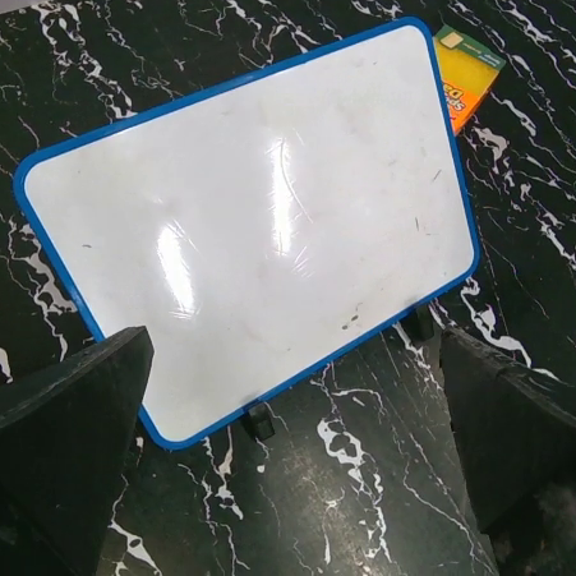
Please work out how wide the whiteboard is. Use millimeters. Just the number.
209
What would a ruler say the whiteboard is, lengthwise? Use millimeters. Just the number.
296
